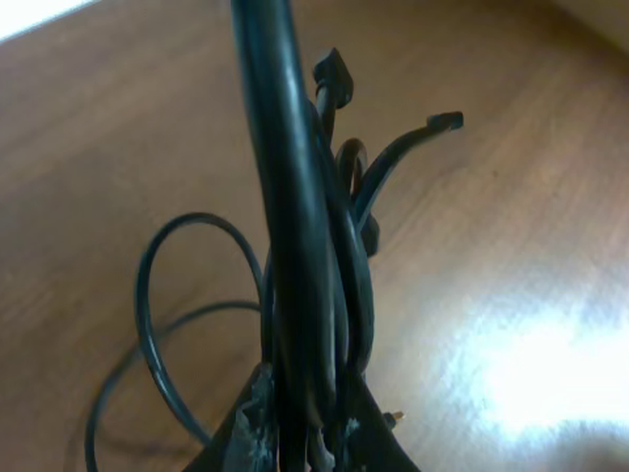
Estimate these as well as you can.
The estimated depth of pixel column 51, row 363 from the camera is 0.30 m.
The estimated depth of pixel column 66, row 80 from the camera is 0.41 m.
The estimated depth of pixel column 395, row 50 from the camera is 0.54 m.
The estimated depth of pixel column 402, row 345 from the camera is 0.37 m.
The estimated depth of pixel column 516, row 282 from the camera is 0.43 m.
